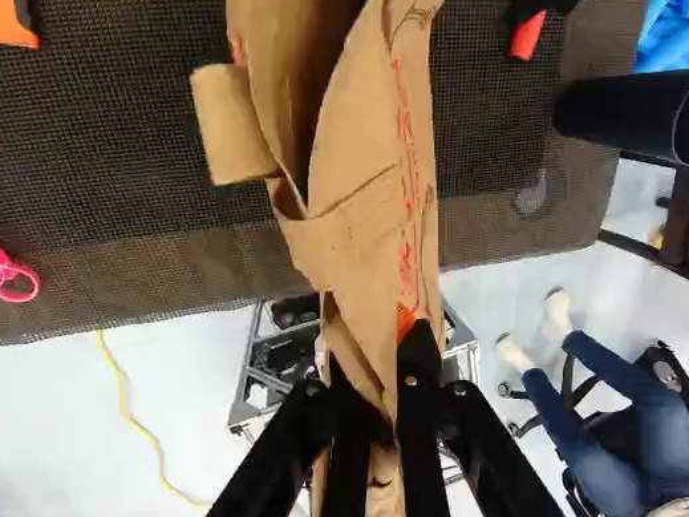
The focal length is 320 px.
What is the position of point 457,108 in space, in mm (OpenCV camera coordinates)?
(138, -184, 372)

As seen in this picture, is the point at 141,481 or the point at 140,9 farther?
the point at 141,481

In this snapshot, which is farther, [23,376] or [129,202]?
[23,376]

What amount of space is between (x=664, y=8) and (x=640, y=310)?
147.6cm

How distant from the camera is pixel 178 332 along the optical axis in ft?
3.944

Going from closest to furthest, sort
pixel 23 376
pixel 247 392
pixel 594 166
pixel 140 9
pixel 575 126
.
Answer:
pixel 140 9 → pixel 575 126 → pixel 594 166 → pixel 247 392 → pixel 23 376

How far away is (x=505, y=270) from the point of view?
1.319 meters

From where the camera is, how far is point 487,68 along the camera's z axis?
0.356 metres

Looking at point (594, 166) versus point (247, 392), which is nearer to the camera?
point (594, 166)

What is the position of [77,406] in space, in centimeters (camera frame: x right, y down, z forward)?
(-96.4, 53.5, 126.1)

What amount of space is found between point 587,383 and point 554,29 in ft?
6.472

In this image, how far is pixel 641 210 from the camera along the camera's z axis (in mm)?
1284

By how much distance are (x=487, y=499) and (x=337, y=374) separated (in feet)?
0.226

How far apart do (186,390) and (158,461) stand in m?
0.425

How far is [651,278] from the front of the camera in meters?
1.486

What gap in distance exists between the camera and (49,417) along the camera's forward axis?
1263 mm

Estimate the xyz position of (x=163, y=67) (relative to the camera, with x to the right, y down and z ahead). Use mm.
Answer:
(-173, -185, 325)

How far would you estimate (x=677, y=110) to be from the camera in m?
0.235

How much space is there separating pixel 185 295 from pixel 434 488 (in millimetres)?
411

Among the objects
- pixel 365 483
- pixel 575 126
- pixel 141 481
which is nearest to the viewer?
pixel 365 483

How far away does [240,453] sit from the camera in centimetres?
152.1

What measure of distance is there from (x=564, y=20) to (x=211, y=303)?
1.850 ft

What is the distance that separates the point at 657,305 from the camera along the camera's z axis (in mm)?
1582
